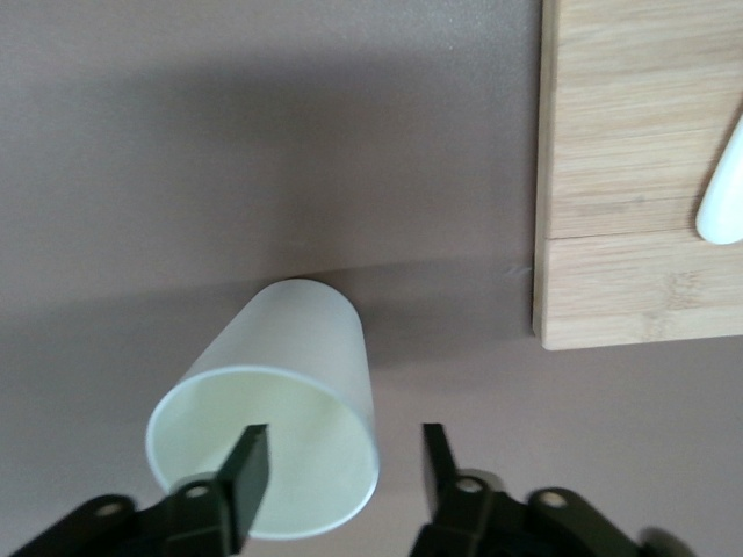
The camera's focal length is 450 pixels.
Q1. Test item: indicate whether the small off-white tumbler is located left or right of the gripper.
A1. left

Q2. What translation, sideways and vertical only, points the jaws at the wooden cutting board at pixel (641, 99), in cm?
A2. right 10.5 centimetres, up 12.4 centimetres

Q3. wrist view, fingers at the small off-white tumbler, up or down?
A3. up

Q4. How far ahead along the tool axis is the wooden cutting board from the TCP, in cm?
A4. 0.7 centimetres

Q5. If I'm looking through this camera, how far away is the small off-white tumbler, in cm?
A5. 13.0 centimetres

